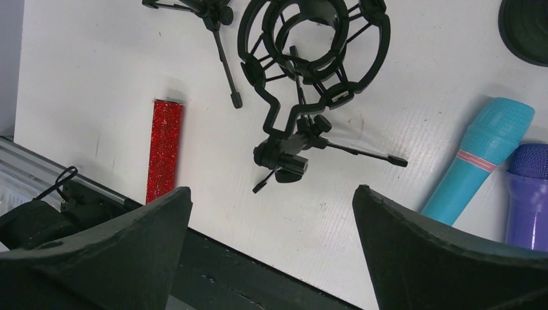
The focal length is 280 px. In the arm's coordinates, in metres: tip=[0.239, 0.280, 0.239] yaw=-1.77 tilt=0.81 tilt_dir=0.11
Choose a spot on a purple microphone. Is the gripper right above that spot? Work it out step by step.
Purple microphone: pixel (528, 170)
Where the gripper would land: (327, 151)
Gap right in the image ≈ 0.197 m
Gap up in the image ≈ -0.009 m
Image right, in the arm's axes = (cos(yaw), sin(yaw)) = (cos(-1.77), sin(-1.77)) = (-0.198, -0.980)
Image up, in the arm's axes = (-sin(yaw), cos(yaw)) = (0.980, -0.198)
Move = gap right × image right + gap up × image up = 0.197 × (-0.198, -0.980) + (-0.009) × (0.980, -0.198) = (-0.048, -0.191) m
New position = tip + move = (0.239, 0.280) + (-0.048, -0.191) = (0.191, 0.089) m
Distance to move = √((-0.048)² + (-0.191)²) = 0.197 m
Lined up (within 0.02 m)? 0.197 ≥ 0.02, so no
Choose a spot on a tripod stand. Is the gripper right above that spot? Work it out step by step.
Tripod stand: pixel (212, 16)
Where the gripper would land: (327, 151)
Gap right in the image ≈ -0.137 m
Gap up in the image ≈ 0.167 m
Image right, in the arm's axes = (cos(yaw), sin(yaw)) = (cos(-1.77), sin(-1.77)) = (-0.198, -0.980)
Image up, in the arm's axes = (-sin(yaw), cos(yaw)) = (0.980, -0.198)
Move = gap right × image right + gap up × image up = -0.137 × (-0.198, -0.980) + 0.167 × (0.980, -0.198) = (0.191, 0.101) m
New position = tip + move = (0.239, 0.280) + (0.191, 0.101) = (0.430, 0.381) m
Distance to move = √(0.191² + 0.101²) = 0.216 m
Lined up (within 0.02 m)? 0.216 ≥ 0.02, so no
